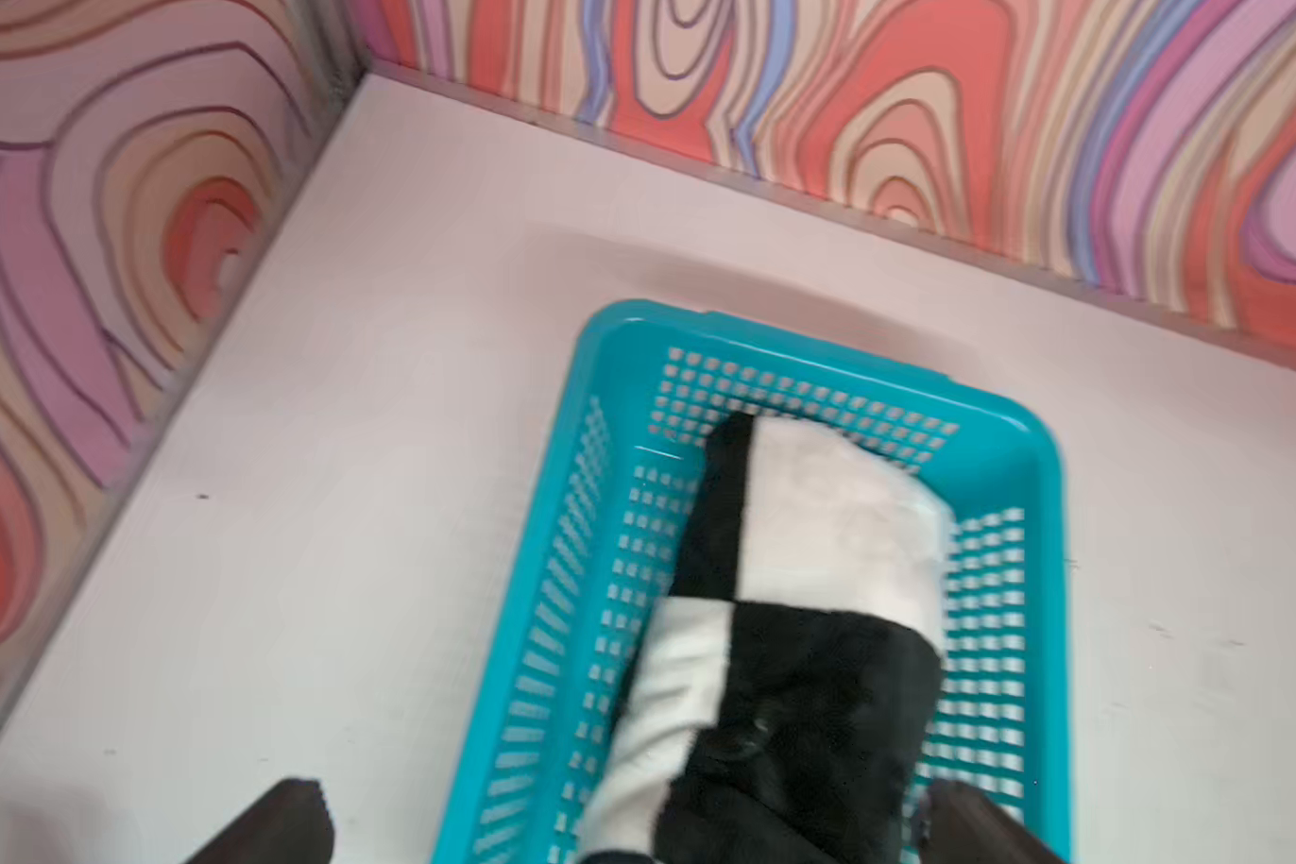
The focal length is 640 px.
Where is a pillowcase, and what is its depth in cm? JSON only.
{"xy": [777, 686], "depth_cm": 30.0}
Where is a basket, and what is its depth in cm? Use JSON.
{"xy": [784, 346], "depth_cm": 34.3}
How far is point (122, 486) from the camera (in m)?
0.395
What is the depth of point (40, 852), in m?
0.323
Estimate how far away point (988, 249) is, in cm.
53.2
